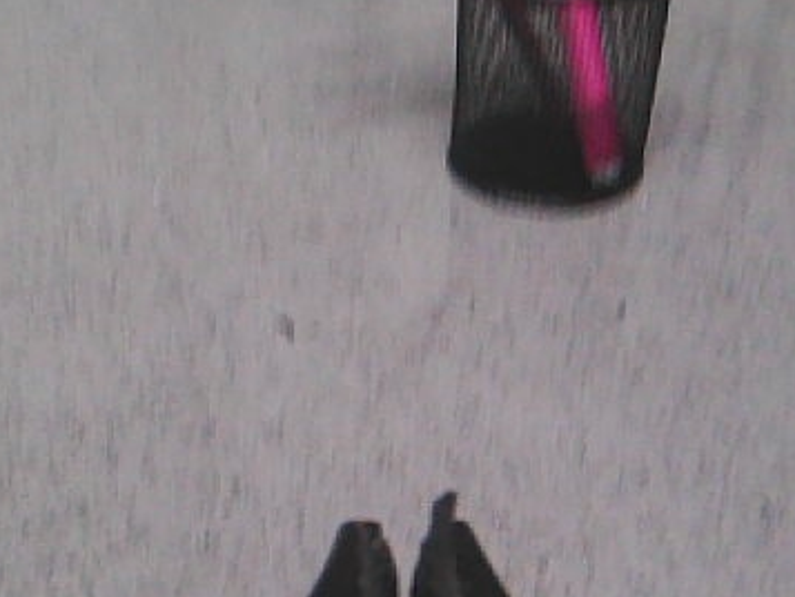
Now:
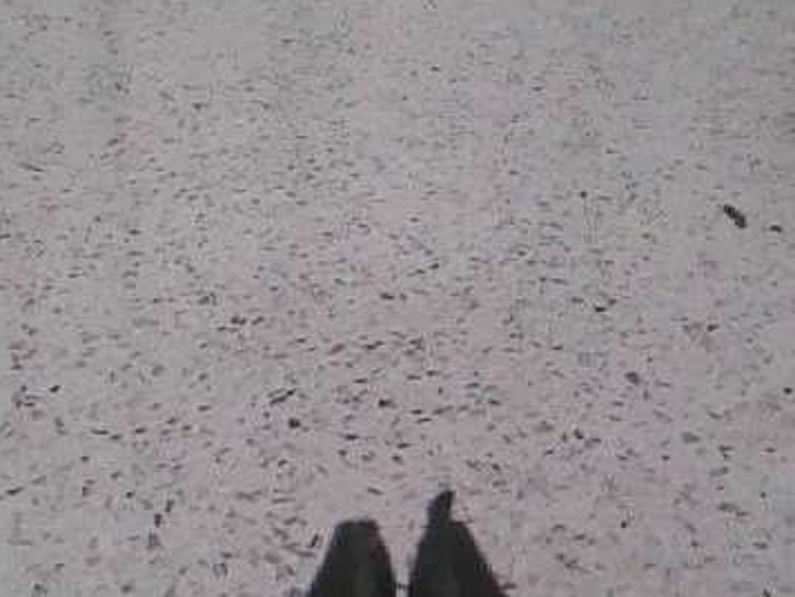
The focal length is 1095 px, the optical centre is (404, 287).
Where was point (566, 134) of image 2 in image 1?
[156, 287]
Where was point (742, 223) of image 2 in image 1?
[291, 334]
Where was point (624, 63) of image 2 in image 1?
[188, 201]
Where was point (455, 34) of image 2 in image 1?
[47, 204]
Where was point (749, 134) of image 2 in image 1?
[287, 248]
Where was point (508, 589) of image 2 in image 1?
out of view
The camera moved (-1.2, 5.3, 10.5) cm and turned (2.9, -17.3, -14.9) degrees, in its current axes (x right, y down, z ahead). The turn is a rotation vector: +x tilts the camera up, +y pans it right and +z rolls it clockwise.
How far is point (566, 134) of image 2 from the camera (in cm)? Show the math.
Same point in image 1: (156, 287)
Lens distortion: small
Without the rotation = (156, 287) rotated by (-2.9, 17.3, 14.9) degrees = (488, 322)
Shift in y = 322 − 134 = 188 px
Pixels from centre = 322 − 287 = 35 px
Depth = (focal length × move down − pixels from centre × move ahead) ÷ shift = (1095 × 5.3 − 35 × 10.5) ÷ 188 = (5803.5 − 367.5) ÷ 188 = 5436 ÷ 188 = 28.9 cm
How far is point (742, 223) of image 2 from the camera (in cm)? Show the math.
Same point in image 1: (291, 334)
Lens distortion: small
Without the rotation = (291, 334) rotated by (-2.9, 17.3, 14.9) degrees = (605, 403)
Shift in y = 403 − 223 = 180 px
Pixels from centre = 403 − 287 = 116 px
Depth = (focal length × move down − pixels from centre × move ahead) ÷ shift = (1095 × 5.3 − 116 × 10.5) ÷ 180 = (5803.5 − 1218) ÷ 180 = 4585.5 ÷ 180 = 25.5 cm
